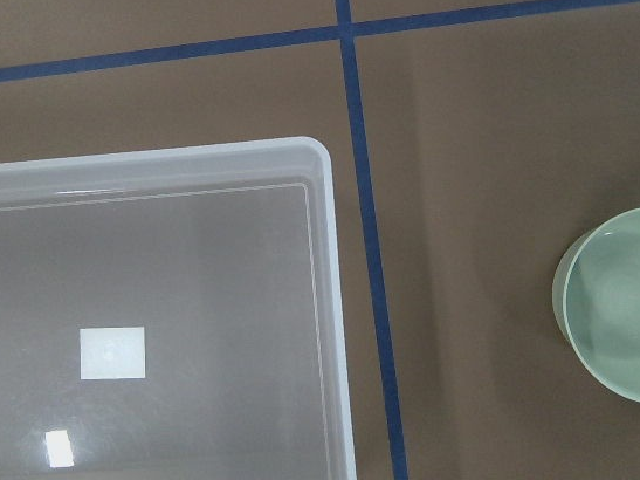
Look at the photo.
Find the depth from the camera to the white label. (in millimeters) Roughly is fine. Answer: 374
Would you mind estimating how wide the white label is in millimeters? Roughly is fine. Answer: 45
